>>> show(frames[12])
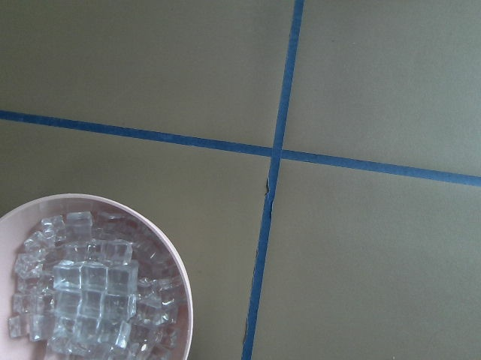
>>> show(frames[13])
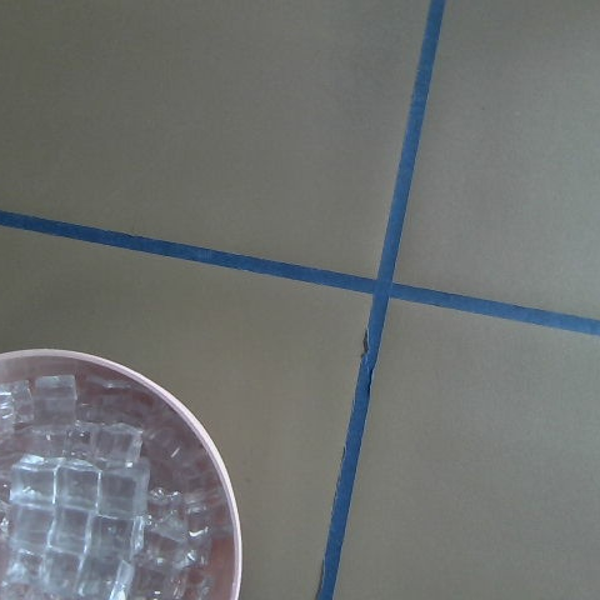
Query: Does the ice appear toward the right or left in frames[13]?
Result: Left.
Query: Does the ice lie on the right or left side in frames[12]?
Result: Left.
